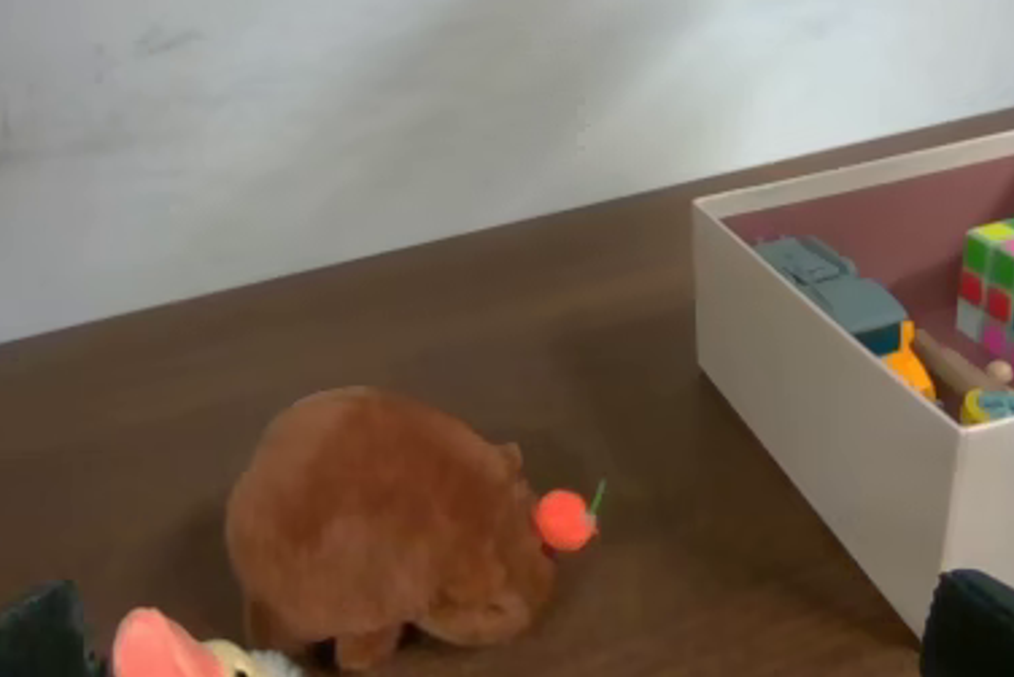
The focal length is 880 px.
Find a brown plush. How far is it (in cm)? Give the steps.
Position in the image: (381, 503)
Edge pixels: (231, 551), (533, 493)
Apparent size = sqrt((533 - 231)^2 + (551 - 493)^2) = 308 px
Real size: about 10.4 cm
Depth = focal length * real size / apparent size = 880 * 10.4 / 308 = 29.7 cm
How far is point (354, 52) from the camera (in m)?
0.56
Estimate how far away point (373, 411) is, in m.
0.29
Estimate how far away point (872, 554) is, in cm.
30.7
